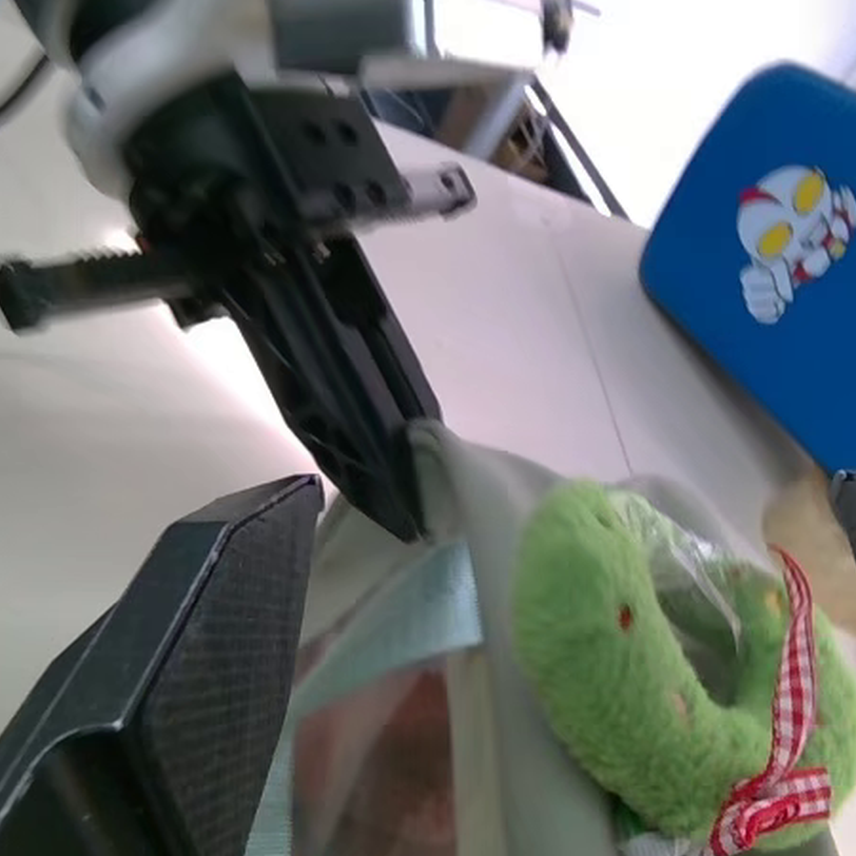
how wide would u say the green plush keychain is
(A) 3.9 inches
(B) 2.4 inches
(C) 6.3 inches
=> (B) 2.4 inches
